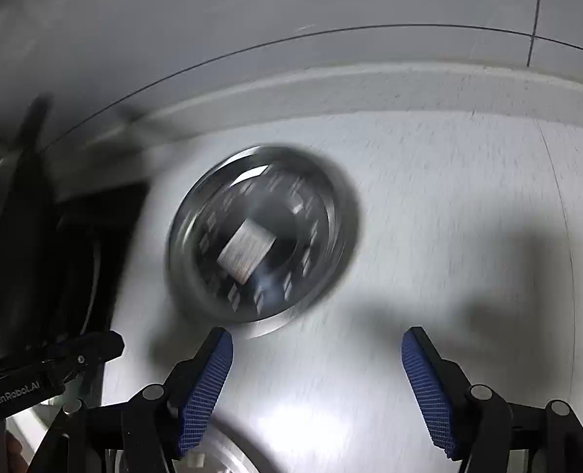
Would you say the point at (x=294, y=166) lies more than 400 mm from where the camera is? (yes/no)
no
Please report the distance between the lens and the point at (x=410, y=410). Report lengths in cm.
13.5 cm
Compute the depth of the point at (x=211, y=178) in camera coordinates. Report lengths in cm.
24.7 cm
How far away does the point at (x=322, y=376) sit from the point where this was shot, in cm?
16.1 cm
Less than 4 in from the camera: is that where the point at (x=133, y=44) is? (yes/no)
no
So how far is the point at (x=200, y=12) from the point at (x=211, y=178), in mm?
154 mm
